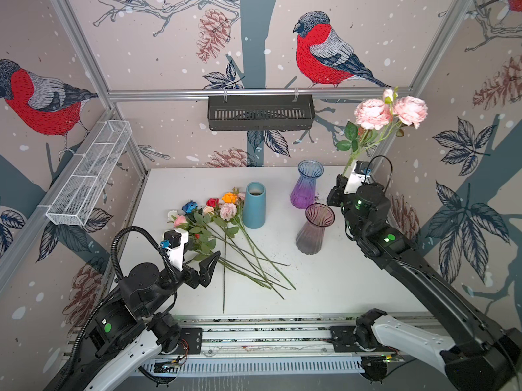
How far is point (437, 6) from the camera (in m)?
0.770
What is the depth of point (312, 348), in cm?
73.3
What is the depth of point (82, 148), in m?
0.816
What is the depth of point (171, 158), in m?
1.251
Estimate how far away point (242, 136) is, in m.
1.154
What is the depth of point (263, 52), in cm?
88.7
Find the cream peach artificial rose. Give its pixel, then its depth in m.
(207, 209), 1.036 m
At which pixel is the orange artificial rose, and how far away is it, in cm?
(230, 197), 107.1 cm
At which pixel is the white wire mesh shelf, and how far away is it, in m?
(86, 176), 0.790 m
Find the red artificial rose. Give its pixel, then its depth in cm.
(211, 202), 106.9 cm
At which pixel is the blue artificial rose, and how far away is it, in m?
(189, 206), 1.025 m
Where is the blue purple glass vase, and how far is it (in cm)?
(309, 170), 99.0 cm
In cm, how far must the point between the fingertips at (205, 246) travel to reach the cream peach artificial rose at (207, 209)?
39.7
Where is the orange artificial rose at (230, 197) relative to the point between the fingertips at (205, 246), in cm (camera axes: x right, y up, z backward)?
4.4, 11.7, -42.3
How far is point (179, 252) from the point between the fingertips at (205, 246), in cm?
11.2
